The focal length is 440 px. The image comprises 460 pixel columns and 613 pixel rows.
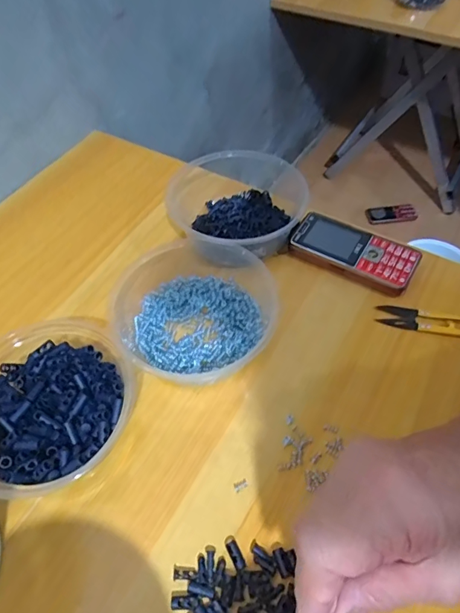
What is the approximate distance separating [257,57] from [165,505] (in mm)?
915

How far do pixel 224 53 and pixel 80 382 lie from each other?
71.4cm

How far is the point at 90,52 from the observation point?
0.566m

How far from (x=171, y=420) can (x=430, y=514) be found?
0.227m

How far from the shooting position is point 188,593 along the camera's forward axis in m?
0.295

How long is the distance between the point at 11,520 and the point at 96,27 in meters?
0.566

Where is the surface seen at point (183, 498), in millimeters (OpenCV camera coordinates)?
(-36, 147, 333)

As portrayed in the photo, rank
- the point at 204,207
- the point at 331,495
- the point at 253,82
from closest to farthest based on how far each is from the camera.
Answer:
the point at 331,495 < the point at 204,207 < the point at 253,82

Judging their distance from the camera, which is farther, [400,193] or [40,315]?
[400,193]

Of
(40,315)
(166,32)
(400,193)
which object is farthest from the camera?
(400,193)

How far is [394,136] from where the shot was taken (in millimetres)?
1324

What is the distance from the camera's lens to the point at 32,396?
1.143ft

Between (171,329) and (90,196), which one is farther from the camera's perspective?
(90,196)

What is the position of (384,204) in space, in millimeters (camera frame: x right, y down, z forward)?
(445, -293, 1254)

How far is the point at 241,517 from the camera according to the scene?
1.066 ft

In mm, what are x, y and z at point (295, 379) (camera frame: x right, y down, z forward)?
(58, 65, 386)

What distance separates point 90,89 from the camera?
589 millimetres

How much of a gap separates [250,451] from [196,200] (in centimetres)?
30.2

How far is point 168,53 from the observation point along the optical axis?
69.2cm

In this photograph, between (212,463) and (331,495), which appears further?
(212,463)

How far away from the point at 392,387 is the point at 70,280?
1.126 feet

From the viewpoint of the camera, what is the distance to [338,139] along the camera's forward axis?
145.5 centimetres

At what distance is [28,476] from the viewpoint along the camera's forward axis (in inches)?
11.94
